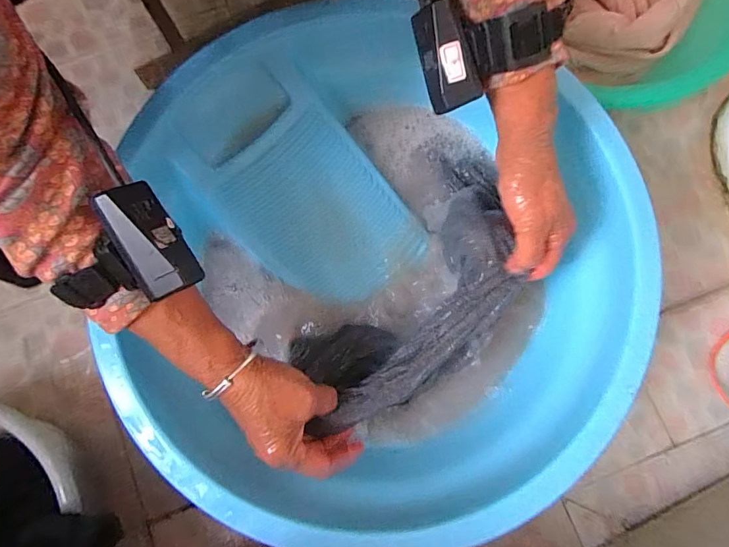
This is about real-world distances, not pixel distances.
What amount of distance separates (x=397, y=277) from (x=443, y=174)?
0.126m

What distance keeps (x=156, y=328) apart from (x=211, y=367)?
46 mm

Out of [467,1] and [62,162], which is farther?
[467,1]

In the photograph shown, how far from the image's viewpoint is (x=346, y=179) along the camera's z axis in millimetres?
454

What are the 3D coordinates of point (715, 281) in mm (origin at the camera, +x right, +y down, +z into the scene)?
(440, 10, 523)

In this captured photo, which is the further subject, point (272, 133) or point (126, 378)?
point (272, 133)

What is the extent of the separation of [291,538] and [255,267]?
25.7 cm

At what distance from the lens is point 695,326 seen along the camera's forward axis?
0.519m

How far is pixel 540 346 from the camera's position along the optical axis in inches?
17.29

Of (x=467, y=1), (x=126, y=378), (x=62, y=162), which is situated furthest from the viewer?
(x=126, y=378)

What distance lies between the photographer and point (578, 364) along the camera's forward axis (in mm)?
393

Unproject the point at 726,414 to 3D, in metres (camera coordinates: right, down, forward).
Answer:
(0.426, 0.167, 0.489)

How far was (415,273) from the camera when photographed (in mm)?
466

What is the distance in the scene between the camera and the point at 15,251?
0.252 m

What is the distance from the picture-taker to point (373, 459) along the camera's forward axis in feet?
1.412

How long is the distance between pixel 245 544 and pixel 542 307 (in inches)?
16.94

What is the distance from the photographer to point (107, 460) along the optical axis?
498mm

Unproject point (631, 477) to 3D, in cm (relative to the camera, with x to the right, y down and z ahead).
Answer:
(31.6, 24.1, 49.3)

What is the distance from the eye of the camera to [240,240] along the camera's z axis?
43.3 centimetres

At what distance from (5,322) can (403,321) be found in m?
0.496

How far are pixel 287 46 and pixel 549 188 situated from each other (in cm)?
29.0

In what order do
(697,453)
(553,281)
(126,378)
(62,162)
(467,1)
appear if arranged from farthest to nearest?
1. (697,453)
2. (553,281)
3. (126,378)
4. (467,1)
5. (62,162)

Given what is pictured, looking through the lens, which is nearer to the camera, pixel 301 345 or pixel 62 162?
pixel 62 162
